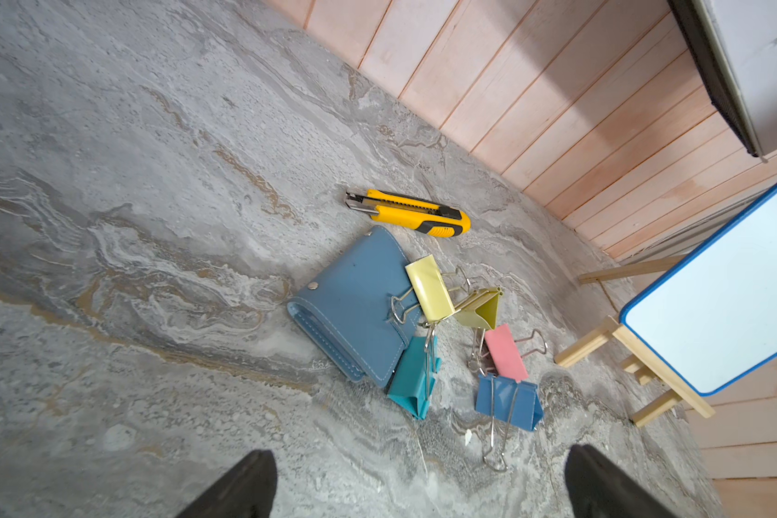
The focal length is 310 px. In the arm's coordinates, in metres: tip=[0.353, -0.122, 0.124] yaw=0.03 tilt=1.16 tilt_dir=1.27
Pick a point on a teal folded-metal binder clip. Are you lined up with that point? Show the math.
Teal folded-metal binder clip: at (408, 389)
Going straight down, the gripper lands at: (300, 476)
Error right in the image ≈ 0.058 m
Error up in the image ≈ 0.049 m
Image right, in the arm's axes = (cos(yaw), sin(yaw)) = (cos(0.03), sin(0.03)) = (1.000, 0.030)
Image up, in the arm's axes = (-sin(yaw), cos(yaw)) = (-0.030, 1.000)
Move = error right × image right + error up × image up = 0.058 × (1.000, 0.030) + 0.049 × (-0.030, 1.000) = (0.057, 0.051) m
New position = tip + move = (0.353, -0.122) + (0.057, 0.051) = (0.410, -0.071) m
Length of the move = √(0.057² + 0.051²) = 0.076 m
Lined up (within 0.02 m)? 0.076 ≥ 0.02, so no
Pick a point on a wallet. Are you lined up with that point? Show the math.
Wallet: at (341, 307)
Going straight down, the gripper lands at: (300, 476)
Error right in the image ≈ 0.000 m
Error up in the image ≈ 0.087 m
Image right, in the arm's axes = (cos(yaw), sin(yaw)) = (cos(0.03), sin(0.03)) = (1.000, 0.030)
Image up, in the arm's axes = (-sin(yaw), cos(yaw)) = (-0.030, 1.000)
Move = error right × image right + error up × image up = 0.000 × (1.000, 0.030) + 0.087 × (-0.030, 1.000) = (-0.003, 0.087) m
New position = tip + move = (0.353, -0.122) + (-0.003, 0.087) = (0.350, -0.035) m
Length of the move = √((-0.003)² + 0.087²) = 0.087 m
Lined up (within 0.02 m)? 0.087 ≥ 0.02, so no
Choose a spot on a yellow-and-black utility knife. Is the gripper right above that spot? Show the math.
Yellow-and-black utility knife: at (408, 211)
Going straight down, the gripper lands at: (300, 476)
Error right in the image ≈ 0.052 m
Error up in the image ≈ 0.203 m
Image right, in the arm's axes = (cos(yaw), sin(yaw)) = (cos(0.03), sin(0.03)) = (1.000, 0.030)
Image up, in the arm's axes = (-sin(yaw), cos(yaw)) = (-0.030, 1.000)
Move = error right × image right + error up × image up = 0.052 × (1.000, 0.030) + 0.203 × (-0.030, 1.000) = (0.046, 0.205) m
New position = tip + move = (0.353, -0.122) + (0.046, 0.205) = (0.399, 0.083) m
Length of the move = √(0.046² + 0.205²) = 0.210 m
Lined up (within 0.02 m)? 0.210 ≥ 0.02, so no
